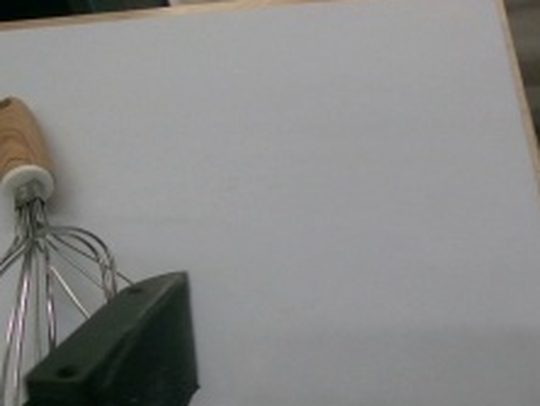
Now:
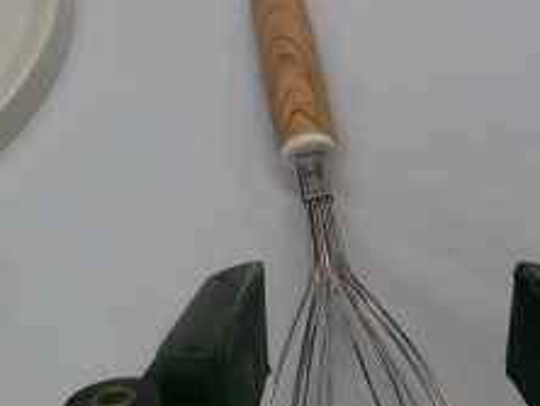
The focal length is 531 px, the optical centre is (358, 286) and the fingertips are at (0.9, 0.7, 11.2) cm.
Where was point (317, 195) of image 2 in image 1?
[27, 201]
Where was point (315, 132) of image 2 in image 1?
[26, 165]
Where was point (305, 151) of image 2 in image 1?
[21, 183]
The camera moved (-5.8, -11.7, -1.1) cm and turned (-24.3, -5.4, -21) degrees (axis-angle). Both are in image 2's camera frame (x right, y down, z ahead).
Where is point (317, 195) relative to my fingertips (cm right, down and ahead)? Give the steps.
In image 1: (27, 201)
Lens distortion: small
Without the rotation = (27, 201) rotated by (24.3, 5.4, 21) degrees = (131, -182)
Parallax in y = -182 − 195 = -377 px
Pixels from centre = -182 − 286 = -468 px
Depth = (focal length × move down − pixels from centre × move ahead) / parallax = (531 × (-11.7) − (-468) × (-1.1)) / (-377) = (-6212.7 − 514.8) / (-377) = -6727.5 / (-377) = 17.8 cm
Right of the camera = (x − centre x) × depth / focal length = (317 − 358) × 17.8 / 531 = -1.4 cm
Down from the camera = (y − centre y) × depth / focal length = (195 − 286) × 17.8 / 531 = -3.1 cm
Offset = (right, down, depth) − fingertips = (-1.4, -3.1, 17.8) − (0.9, 0.7, 11.2) = (-2.3, -3.8, 6.6) cm
Between the fingers? no
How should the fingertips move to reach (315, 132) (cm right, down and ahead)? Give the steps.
In image 1: (26, 165)
Lens distortion: small
Without the rotation = (26, 165) rotated by (24.3, 5.4, 21) degrees = (137, -236)
Parallax in y = -236 − 132 = -368 px
Pixels from centre = -236 − 286 = -522 px
Depth = (focal length × move down − pixels from centre × move ahead) / parallax = (531 × (-11.7) − (-522) × (-1.1)) / (-368) = (-6212.7 − 574.2) / (-368) = -6786.9 / (-368) = 18.4 cm
Right of the camera = (x − centre x) × depth / focal length = (315 − 358) × 18.4 / 531 = -1.5 cm
Down from the camera = (y − centre y) × depth / focal length = (132 − 286) × 18.4 / 531 = -5.3 cm
Offset = (right, down, depth) − fingertips = (-1.5, -5.3, 18.4) − (0.9, 0.7, 11.2) = (-2.4, -6.0, 7.2) cm
Between the fingers? no
